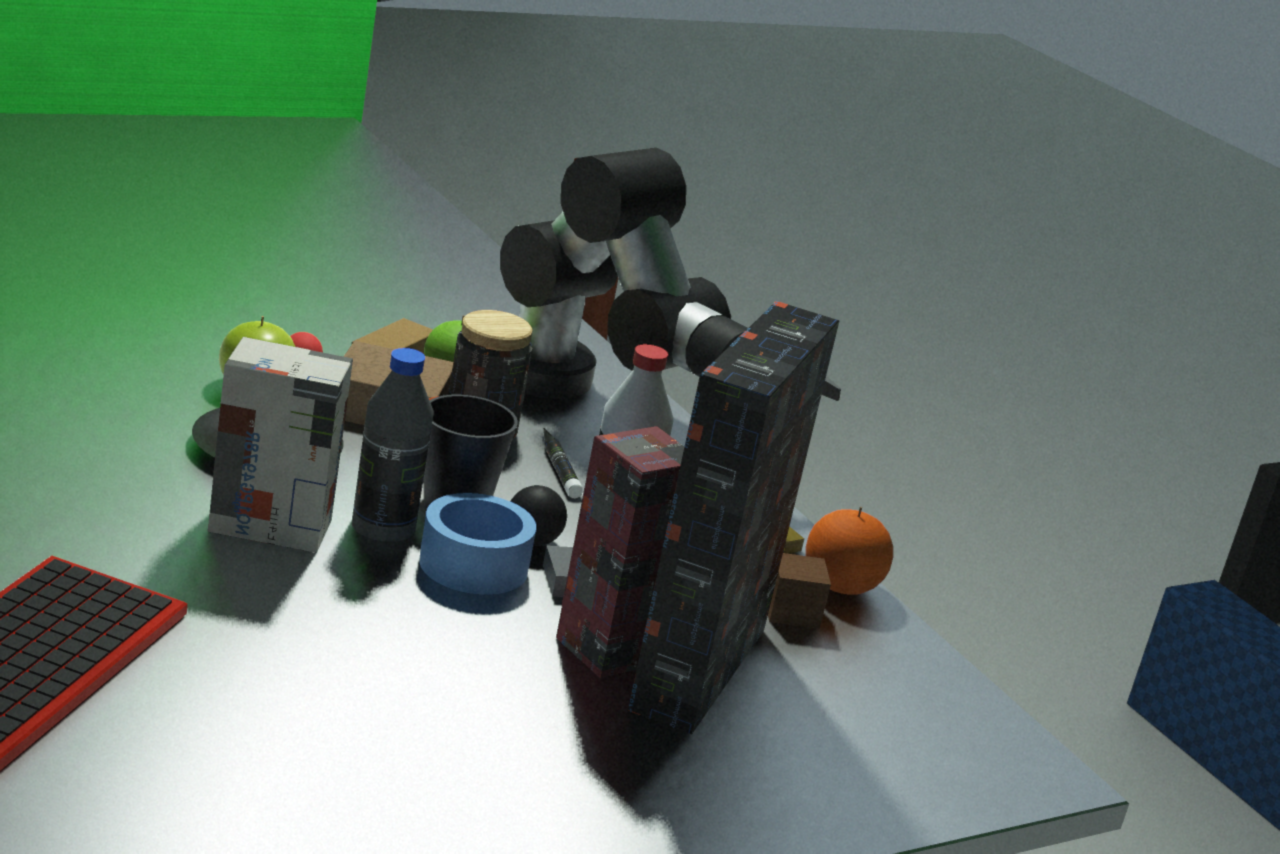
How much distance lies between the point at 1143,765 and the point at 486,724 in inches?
74.19

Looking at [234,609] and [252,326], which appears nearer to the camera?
[234,609]

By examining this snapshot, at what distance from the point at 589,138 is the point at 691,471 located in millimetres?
4256

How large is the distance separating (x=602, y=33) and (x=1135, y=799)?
429.7 centimetres

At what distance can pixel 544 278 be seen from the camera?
6.873 feet

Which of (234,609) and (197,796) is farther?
(234,609)

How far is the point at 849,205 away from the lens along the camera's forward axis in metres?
5.58

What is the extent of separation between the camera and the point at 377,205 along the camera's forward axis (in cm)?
260.6

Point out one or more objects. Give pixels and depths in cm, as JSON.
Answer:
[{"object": "box", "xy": [731, 512], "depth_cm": 153.5}, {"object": "cup", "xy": [466, 446], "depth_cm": 182.6}]

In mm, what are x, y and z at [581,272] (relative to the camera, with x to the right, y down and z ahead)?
(-62, -164, 2108)

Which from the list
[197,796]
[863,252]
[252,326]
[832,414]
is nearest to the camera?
[197,796]

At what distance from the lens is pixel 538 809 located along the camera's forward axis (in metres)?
1.49

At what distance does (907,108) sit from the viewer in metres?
6.66

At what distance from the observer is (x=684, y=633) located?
158.8 centimetres

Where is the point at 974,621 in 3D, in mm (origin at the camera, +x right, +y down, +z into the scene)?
(594, 345, 3518)

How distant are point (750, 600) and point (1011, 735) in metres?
0.26

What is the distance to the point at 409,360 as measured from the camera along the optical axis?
1756 mm

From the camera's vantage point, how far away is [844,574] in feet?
6.04
